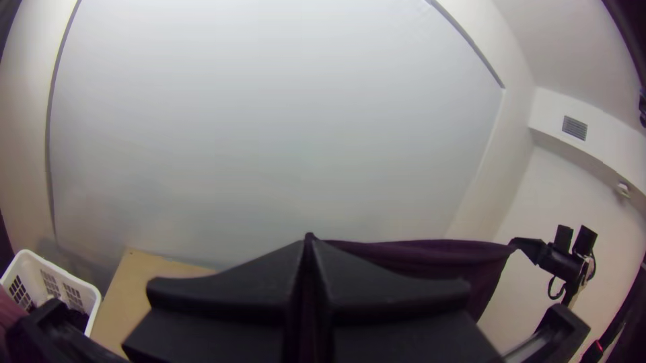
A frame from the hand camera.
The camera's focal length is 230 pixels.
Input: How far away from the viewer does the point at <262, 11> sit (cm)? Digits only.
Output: 49.0
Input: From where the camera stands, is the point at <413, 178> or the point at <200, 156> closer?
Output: point at <200, 156>
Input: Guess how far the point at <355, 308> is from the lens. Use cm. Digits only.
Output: 3.9
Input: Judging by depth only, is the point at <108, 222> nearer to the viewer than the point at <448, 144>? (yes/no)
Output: yes
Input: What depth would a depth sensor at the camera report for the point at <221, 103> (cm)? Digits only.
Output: 55.9
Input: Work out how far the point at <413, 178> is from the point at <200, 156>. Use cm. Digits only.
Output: 74.4
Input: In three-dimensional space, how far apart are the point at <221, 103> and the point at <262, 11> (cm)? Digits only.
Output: 28.4
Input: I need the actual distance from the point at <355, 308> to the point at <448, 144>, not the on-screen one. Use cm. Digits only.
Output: 98.4
